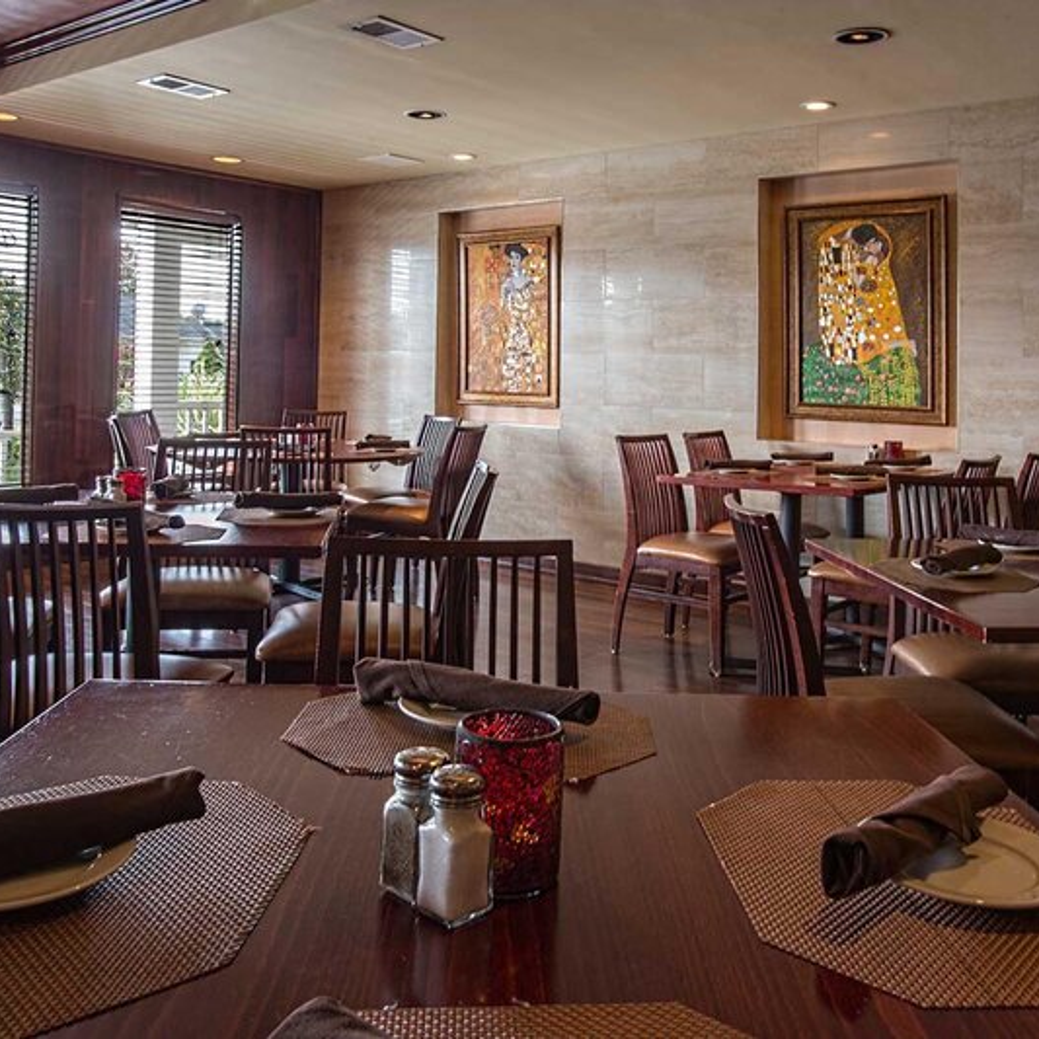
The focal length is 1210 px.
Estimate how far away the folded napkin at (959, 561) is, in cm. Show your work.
Edge pixels: (915, 563), (1002, 555)
Physical size ≈ 19.2 cm
Apparent size = √((1002 - 915)² + (563 - 555)²) = 87 px
Depth = focal length × physical size / apparent size = 1210 × 19.2 / 87 = 267.0 cm
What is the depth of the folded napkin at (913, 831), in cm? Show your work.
Edge pixels: (819, 878), (1006, 784)
Physical size ≈ 17.8 cm
Apparent size = √((1006 - 819)² + (878 - 784)²) = 209 px
Depth = focal length × physical size / apparent size = 1210 × 17.8 / 209 = 103.1 cm
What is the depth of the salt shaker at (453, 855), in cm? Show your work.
Edge pixels: (453, 762), (453, 927)
Physical size ≈ 13.1 cm
Apparent size = 927 - 762 = 165 px
Depth = focal length × physical size / apparent size = 1210 × 13.1 / 165 = 96.1 cm
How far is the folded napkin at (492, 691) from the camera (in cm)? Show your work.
Edge pixels: (354, 679), (601, 702)
Physical size ≈ 30.4 cm
Apparent size = √((601 - 354)² + (702 - 679)²) = 248 px
Depth = focal length × physical size / apparent size = 1210 × 30.4 / 248 = 148.3 cm
